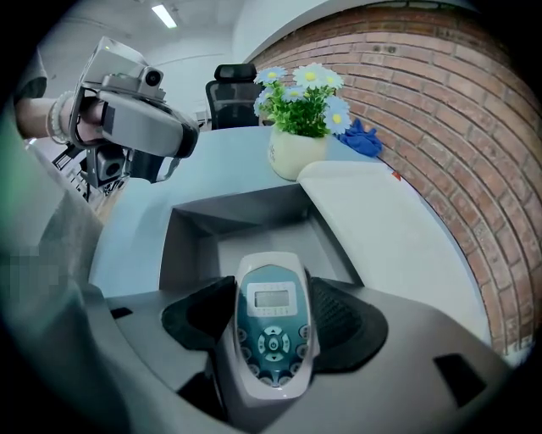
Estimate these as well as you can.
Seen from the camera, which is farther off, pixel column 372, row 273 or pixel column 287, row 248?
pixel column 287, row 248
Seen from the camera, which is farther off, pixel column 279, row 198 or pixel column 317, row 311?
pixel column 279, row 198
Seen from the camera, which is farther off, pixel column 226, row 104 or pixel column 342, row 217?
pixel column 226, row 104
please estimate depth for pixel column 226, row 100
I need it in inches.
32.8
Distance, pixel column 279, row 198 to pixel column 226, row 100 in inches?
49.9
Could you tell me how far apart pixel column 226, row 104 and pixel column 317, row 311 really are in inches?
53.5
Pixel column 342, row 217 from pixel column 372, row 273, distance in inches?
1.6
